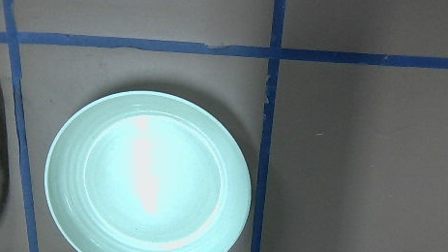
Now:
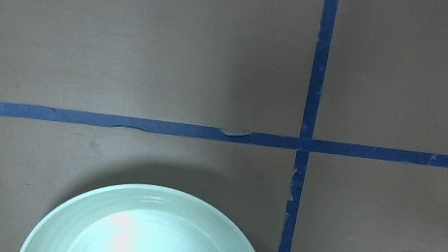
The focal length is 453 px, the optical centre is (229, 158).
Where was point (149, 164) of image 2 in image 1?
[147, 77]
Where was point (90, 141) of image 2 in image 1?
[98, 60]
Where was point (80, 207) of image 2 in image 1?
[94, 114]
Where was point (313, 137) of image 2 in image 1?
[282, 46]
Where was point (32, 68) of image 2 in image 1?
[47, 1]
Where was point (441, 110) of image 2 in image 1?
[389, 16]
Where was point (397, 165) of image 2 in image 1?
[355, 66]
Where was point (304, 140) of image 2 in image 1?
[274, 49]
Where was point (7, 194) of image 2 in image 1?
[35, 110]
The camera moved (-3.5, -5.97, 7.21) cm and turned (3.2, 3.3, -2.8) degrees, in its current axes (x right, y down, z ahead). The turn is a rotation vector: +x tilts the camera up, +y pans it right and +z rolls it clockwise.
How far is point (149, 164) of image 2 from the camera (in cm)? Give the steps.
Same point in image 1: (147, 77)
Lens distortion: small
Without the rotation = (147, 77) rotated by (-3.2, -3.3, 2.8) degrees = (124, 98)
Parallax in y = 98 − 164 = -66 px
Pixels from centre = 98 − 158 = -60 px
Depth = (focal length × move down − pixels from centre × move ahead) / parallax = (453 × (-5.97) − (-60) × 7.21) / (-66) = (-2704.41 − (-432.6)) / (-66) = -2271.81 / (-66) = 34.4 cm
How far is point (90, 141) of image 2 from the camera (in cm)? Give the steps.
Same point in image 1: (98, 60)
Lens distortion: small
Without the rotation = (98, 60) rotated by (-3.2, -3.3, 2.8) degrees = (75, 78)
Parallax in y = 78 − 141 = -63 px
Pixels from centre = 78 − 158 = -80 px
Depth = (focal length × move down − pixels from centre × move ahead) / parallax = (453 × (-5.97) − (-80) × 7.21) / (-63) = (-2704.41 − (-576.8)) / (-63) = -2127.61 / (-63) = 33.8 cm
